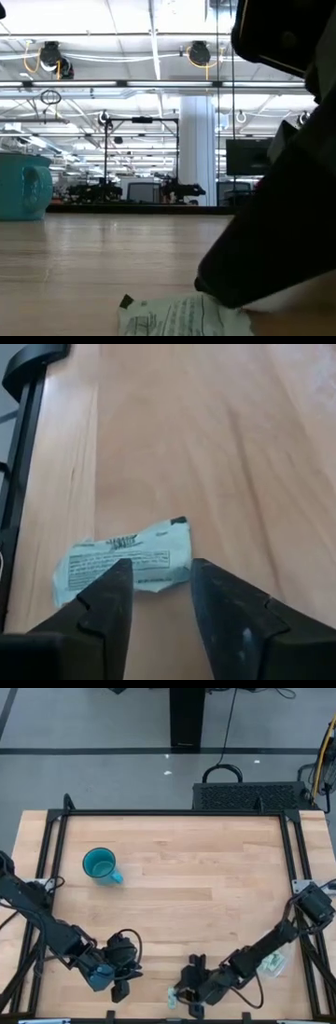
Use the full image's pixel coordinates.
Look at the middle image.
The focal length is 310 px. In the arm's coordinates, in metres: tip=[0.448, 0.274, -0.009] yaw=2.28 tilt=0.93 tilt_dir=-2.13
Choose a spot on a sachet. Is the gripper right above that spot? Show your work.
Sachet: pixel (155, 556)
Spot straight below the gripper: (161, 570)
Gap right in the picture ~ 0.001 m
Gap up in the picture ~ 0.001 m
Picture right, in the arm's axes = (cos(yaw), sin(yaw)) = (cos(2.28), sin(2.28)) = (-0.651, 0.759)
Picture up, in the arm's axes = (-sin(yaw), cos(yaw)) = (-0.759, -0.651)
Move = gap right * picture right + gap up * picture up = 0.001 * (-0.651, 0.759) + 0.001 * (-0.759, -0.651) = (-0.001, 0.000) m
Target = tip + move = (0.448, 0.274) + (-0.001, 0.000) = (0.447, 0.274) m
Distance to move = sqrt((-0.001)**2 + 0.000**2) = 0.001 m
Lined up (within 0.02 m)? 0.001 < 0.02, so yes
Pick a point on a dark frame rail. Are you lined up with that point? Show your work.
Dark frame rail: pixel (19, 449)
Spot straight below the gripper: (161, 570)
Gap right in the picture ~ -0.068 m
Gap up in the picture ~ 0.068 m
Picture right, in the arm's axes = (cos(yaw), sin(yaw)) = (cos(2.28), sin(2.28)) = (-0.651, 0.759)
Picture up, in the arm's axes = (-sin(yaw), cos(yaw)) = (-0.759, -0.651)
Move = gap right * picture right + gap up * picture up = -0.068 * (-0.651, 0.759) + 0.068 * (-0.759, -0.651) = (-0.007, -0.096) m
Target = tip + move = (0.448, 0.274) + (-0.007, -0.096) = (0.441, 0.178) m
Distance to move = sqrt((-0.007)**2 + (-0.096)**2) = 0.096 m
Lined up (within 0.02 m)? 0.096 >= 0.02, so no
